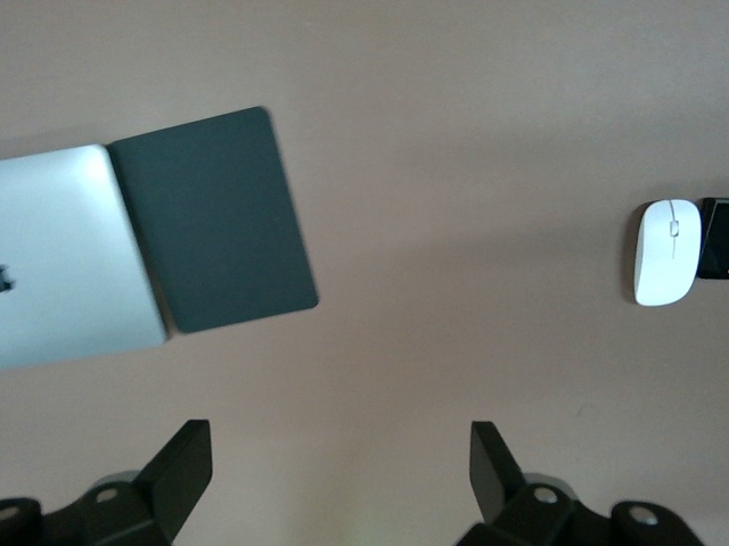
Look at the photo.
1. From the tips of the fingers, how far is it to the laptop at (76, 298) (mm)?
416 millimeters.
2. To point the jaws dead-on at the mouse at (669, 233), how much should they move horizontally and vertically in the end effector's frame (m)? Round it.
Right by 0.31 meters; up by 0.08 meters.
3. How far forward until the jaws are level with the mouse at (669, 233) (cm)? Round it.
28 centimeters.
